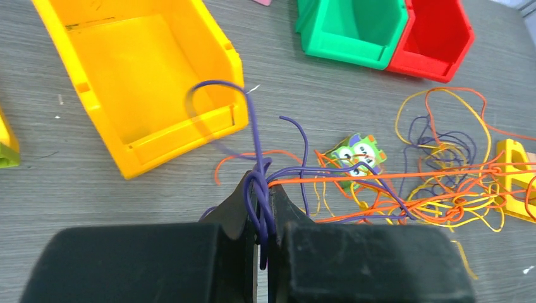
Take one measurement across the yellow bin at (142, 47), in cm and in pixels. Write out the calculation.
Actual size ≈ 12.1 cm
Edge pixels: (78, 91), (217, 24)
Apparent size = √((217 - 78)² + (91 - 24)²) = 154 px
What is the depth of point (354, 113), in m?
0.360
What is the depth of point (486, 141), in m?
0.439
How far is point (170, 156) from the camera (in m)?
0.232
